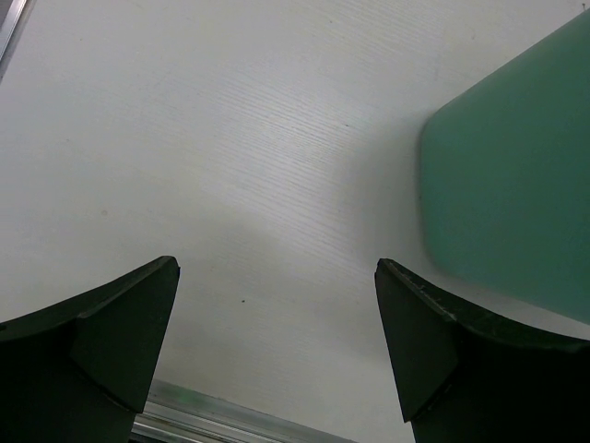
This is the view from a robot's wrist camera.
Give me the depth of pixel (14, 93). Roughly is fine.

0.32 metres

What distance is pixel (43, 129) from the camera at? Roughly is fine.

0.32 metres

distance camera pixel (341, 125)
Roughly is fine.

0.36 metres

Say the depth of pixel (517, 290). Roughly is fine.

0.25 metres

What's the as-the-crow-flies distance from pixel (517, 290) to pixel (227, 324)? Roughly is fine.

0.24 metres

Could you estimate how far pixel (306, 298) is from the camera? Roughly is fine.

0.36 metres

